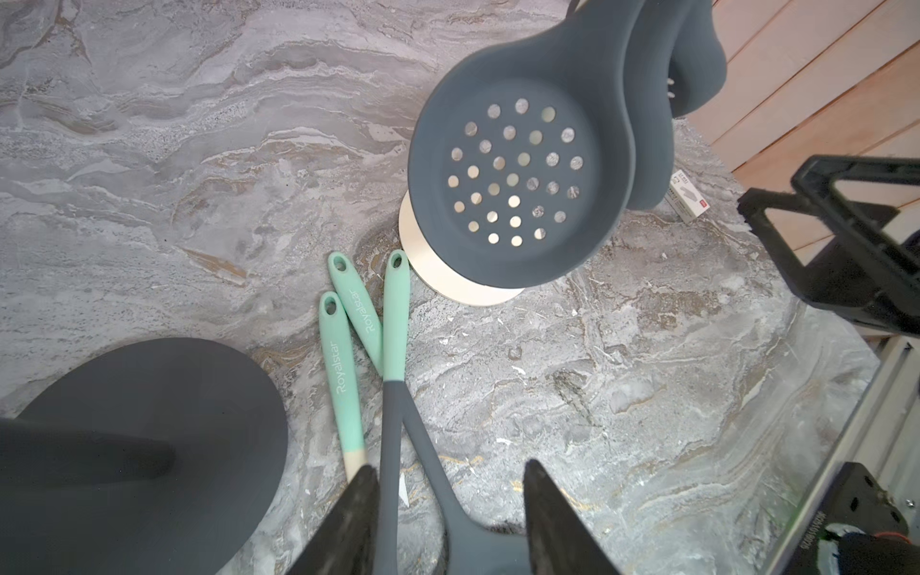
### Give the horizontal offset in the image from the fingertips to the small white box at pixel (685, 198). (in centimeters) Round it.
27 cm to the right or so.

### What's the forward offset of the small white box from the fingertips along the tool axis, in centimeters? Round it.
It's 31 cm.

